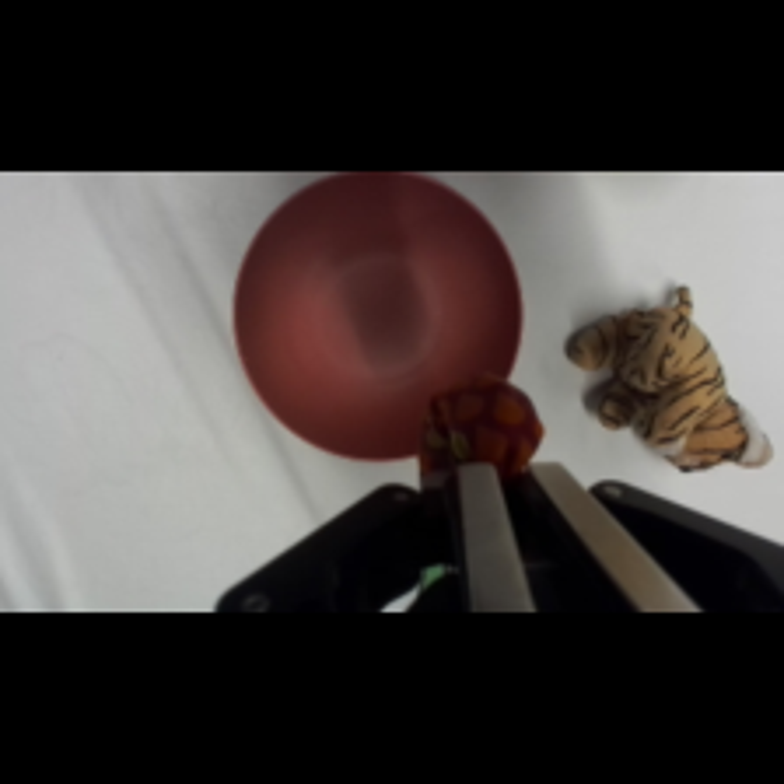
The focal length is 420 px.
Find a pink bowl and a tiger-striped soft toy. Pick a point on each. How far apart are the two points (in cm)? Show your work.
Pink bowl: pixel (365, 299), depth ≈ 30.2 cm
Tiger-striped soft toy: pixel (670, 386), depth ≈ 26.7 cm
Offset across the image ≈ 20.4 cm
Depth offset = 30.2 − 26.7 = 3.5 cm
Straight-line distance = √(offset across the image² + depth offset²) = √(20.4² + 3.5²) = 20.7 cm
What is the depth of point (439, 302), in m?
0.303
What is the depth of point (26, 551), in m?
0.341
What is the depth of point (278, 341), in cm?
28.3
